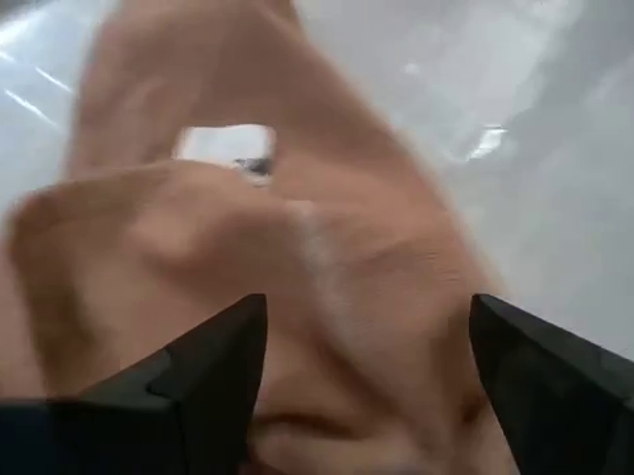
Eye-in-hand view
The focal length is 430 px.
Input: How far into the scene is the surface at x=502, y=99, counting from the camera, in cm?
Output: 25 cm
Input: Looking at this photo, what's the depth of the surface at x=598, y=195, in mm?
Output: 230 mm
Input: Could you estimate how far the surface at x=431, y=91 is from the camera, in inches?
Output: 10 in
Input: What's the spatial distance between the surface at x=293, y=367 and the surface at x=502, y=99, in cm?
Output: 21 cm
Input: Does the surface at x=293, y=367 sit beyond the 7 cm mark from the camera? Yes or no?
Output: yes
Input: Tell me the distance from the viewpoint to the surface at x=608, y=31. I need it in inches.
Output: 12 in
